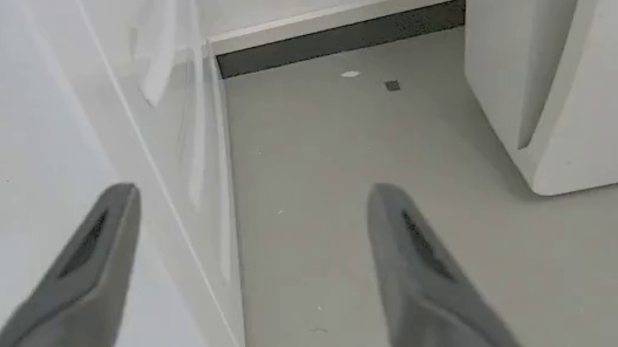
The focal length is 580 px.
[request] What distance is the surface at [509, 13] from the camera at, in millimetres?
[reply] 537 mm
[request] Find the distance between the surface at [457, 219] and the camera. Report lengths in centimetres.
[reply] 61.1 cm
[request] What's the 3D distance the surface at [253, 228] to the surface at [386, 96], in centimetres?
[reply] 25.9 cm
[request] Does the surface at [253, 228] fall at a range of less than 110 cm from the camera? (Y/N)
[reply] Y
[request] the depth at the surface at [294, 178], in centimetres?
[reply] 68.8 cm
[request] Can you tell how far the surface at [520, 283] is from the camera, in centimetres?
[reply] 55.2 cm
